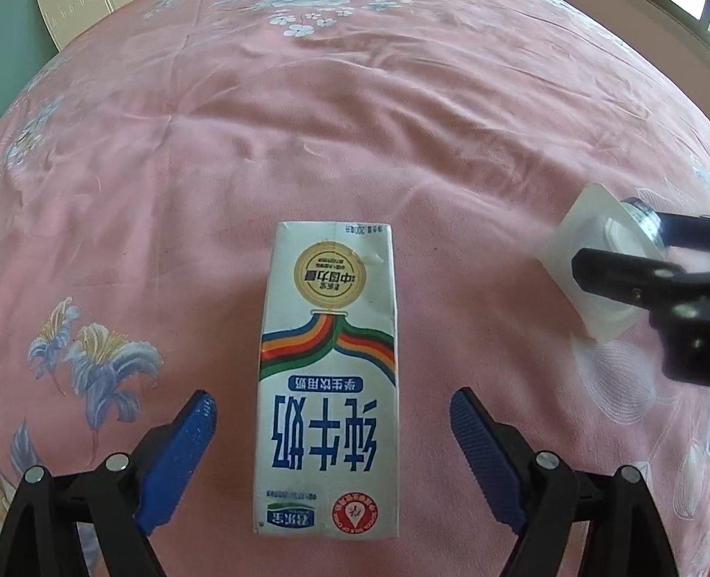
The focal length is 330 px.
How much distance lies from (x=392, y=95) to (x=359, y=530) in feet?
0.848

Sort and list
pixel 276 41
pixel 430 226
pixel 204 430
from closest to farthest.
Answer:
pixel 204 430
pixel 430 226
pixel 276 41

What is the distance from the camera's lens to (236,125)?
22.3 cm

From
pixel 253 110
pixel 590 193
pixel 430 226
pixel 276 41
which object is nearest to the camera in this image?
pixel 590 193

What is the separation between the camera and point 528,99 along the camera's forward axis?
218 mm

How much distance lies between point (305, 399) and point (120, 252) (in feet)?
0.539

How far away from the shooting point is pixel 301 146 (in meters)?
0.204

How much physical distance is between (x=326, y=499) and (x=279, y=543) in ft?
0.180

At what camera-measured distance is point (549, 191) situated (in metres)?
0.177

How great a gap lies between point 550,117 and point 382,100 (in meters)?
0.139

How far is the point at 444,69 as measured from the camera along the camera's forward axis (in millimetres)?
231

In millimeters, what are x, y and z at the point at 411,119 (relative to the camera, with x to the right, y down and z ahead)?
(40, -117, 205)

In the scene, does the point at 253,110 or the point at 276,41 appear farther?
the point at 276,41

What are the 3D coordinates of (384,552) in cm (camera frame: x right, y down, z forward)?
(1.4, 11.1, 10.7)

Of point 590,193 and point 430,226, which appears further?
point 430,226

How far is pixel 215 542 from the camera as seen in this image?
10.7cm

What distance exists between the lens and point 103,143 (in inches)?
9.31

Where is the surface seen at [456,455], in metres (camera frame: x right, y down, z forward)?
(0.044, 0.071, 0.123)

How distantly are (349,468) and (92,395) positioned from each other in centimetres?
14.8

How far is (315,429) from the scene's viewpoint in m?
0.098

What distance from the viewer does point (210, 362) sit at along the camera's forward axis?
5.52 inches

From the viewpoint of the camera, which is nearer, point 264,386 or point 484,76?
point 264,386

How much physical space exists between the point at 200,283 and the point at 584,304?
20.3 centimetres
